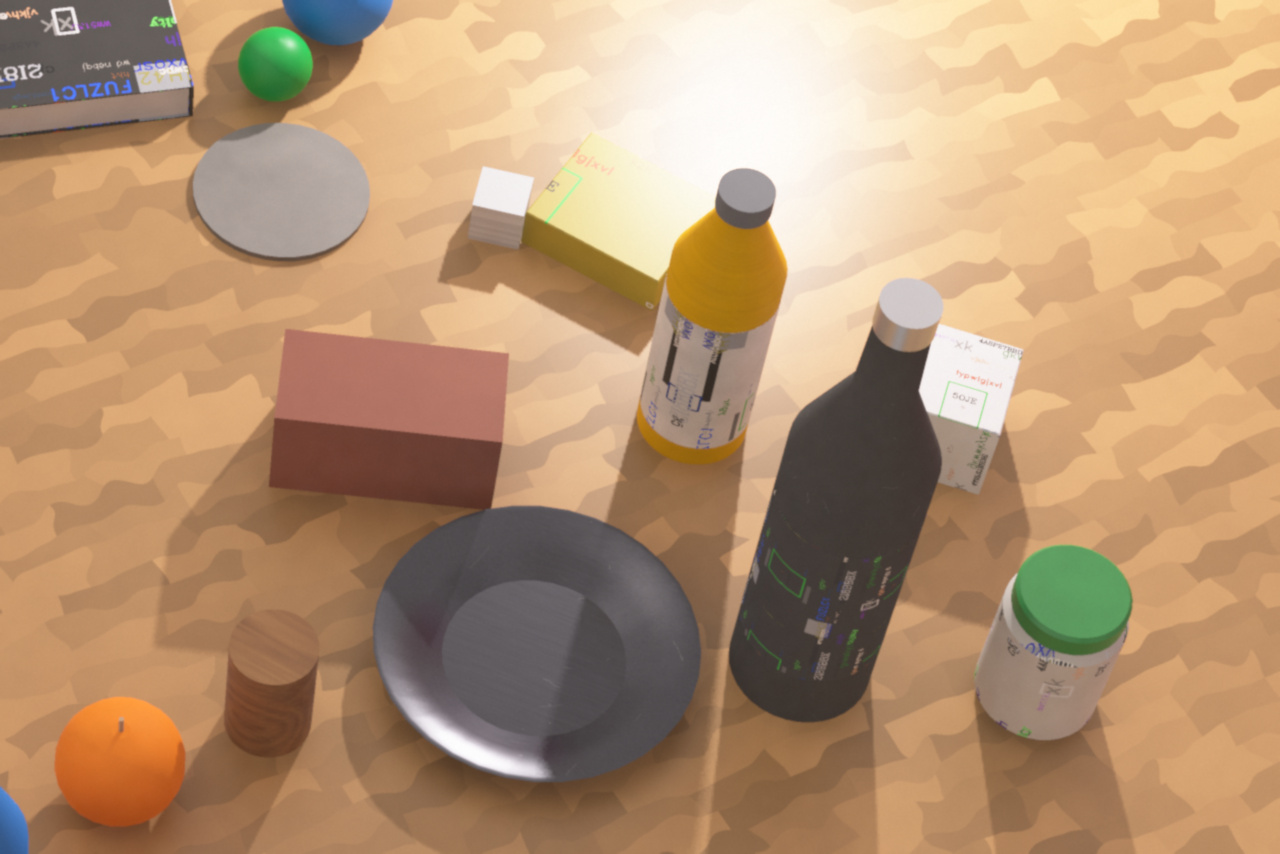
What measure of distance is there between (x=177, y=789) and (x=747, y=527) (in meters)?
0.356

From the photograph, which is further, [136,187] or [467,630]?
[136,187]

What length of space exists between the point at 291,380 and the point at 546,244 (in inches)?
8.31

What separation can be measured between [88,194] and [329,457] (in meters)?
0.243

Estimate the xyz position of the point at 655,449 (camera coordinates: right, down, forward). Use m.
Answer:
(0.008, 0.012, 1.890)

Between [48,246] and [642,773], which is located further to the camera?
[48,246]

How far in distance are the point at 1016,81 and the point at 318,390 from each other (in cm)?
52.6

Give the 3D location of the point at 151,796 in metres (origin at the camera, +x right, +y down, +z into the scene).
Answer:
(-0.236, 0.179, 1.673)

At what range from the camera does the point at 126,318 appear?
1896 mm

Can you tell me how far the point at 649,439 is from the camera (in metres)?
1.889

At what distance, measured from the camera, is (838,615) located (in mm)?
1717

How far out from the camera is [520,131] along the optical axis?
2017mm

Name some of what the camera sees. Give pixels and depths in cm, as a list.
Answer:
- jar (1054, 642): 173.8 cm
- bottle (842, 523): 165.7 cm

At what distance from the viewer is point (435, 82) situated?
6.664 feet

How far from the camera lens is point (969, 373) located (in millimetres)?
1880

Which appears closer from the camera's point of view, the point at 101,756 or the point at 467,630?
the point at 101,756

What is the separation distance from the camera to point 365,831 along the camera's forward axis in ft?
5.654

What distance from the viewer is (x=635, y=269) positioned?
193.1 cm
